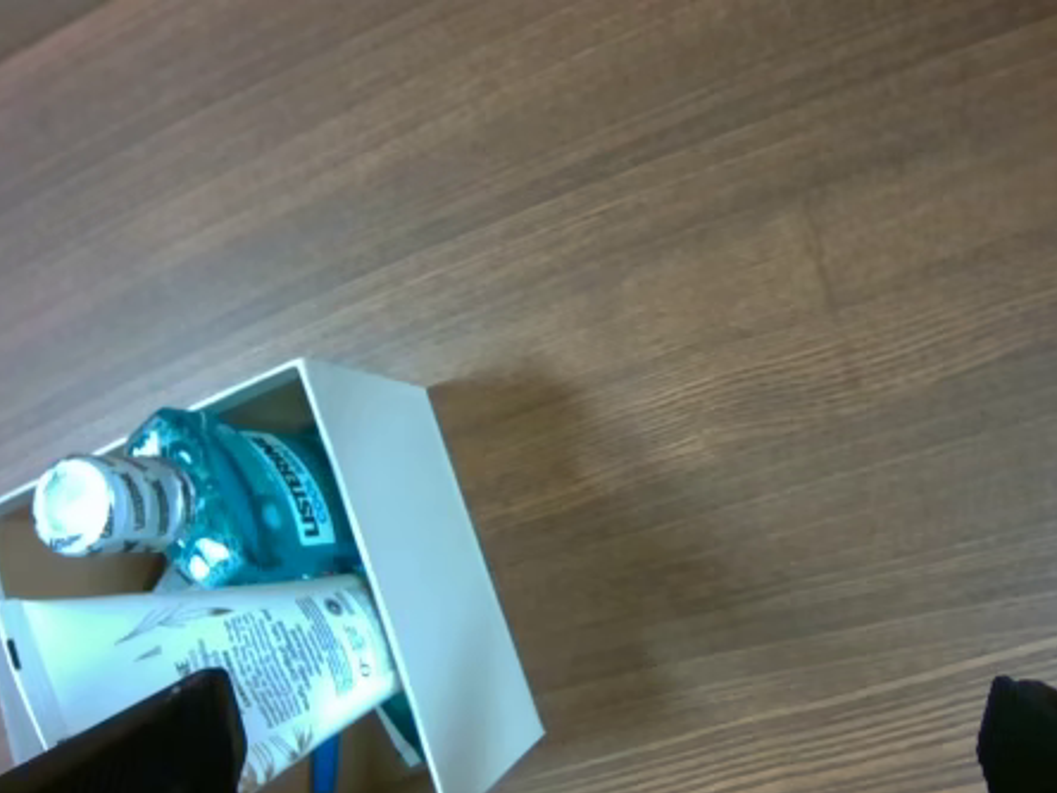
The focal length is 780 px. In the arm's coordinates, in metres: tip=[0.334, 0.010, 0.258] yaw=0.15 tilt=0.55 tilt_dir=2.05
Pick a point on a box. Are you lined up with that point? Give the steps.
Box: at (365, 408)
Where the gripper would land: (746, 552)
Gap right in the image ≈ -0.158 m
Gap up in the image ≈ 0.062 m
Image right, in the arm's axes = (cos(yaw), sin(yaw)) = (cos(0.15), sin(0.15)) = (0.989, 0.149)
Image up, in the arm's axes = (-sin(yaw), cos(yaw)) = (-0.149, 0.989)
Move = gap right × image right + gap up × image up = -0.158 × (0.989, 0.149) + 0.062 × (-0.149, 0.989) = (-0.166, 0.038) m
Goal = tip + move = (0.334, 0.010) + (-0.166, 0.038) = (0.168, 0.048) m
Distance to move = √((-0.166)² + 0.038²) = 0.170 m
Lined up (within 0.02 m)? 0.170 ≥ 0.02, so no
